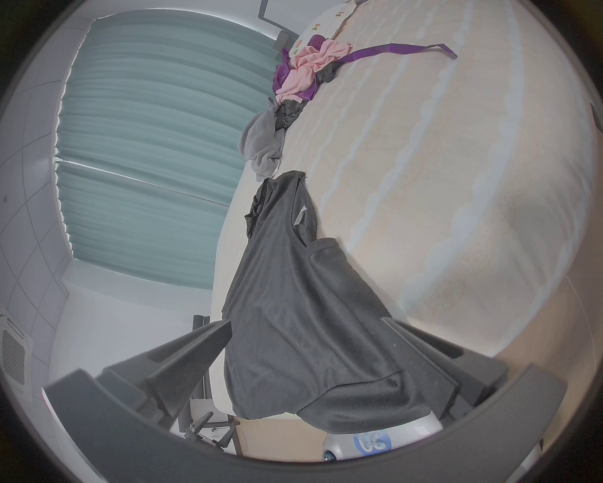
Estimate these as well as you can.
<question>Would you say the spot at pixel <353, 373> or the spot at pixel <290, 212> is farther from the camera?</question>
<answer>The spot at pixel <290, 212> is further.</answer>
<question>What's the distance to the spot at pixel <177, 163> from the camera position?</question>
<answer>1260 millimetres, roughly.</answer>
<question>How far do you reckon the spot at pixel <175, 186> is from the spot at pixel <381, 291>?</question>
<answer>My estimate is 1970 millimetres.</answer>
<question>How far off is the spot at pixel <220, 314> from whoever took this picture?</question>
<answer>Depth: 653 millimetres.</answer>
<question>Say whether the spot at pixel <175, 186> is located less than 600 millimetres from the camera that shot this.</question>
<answer>nope</answer>
<question>Which is nearer to the camera, would you say: the spot at pixel <381, 291> or the spot at pixel <249, 222>?</question>
<answer>That's the spot at pixel <381, 291>.</answer>
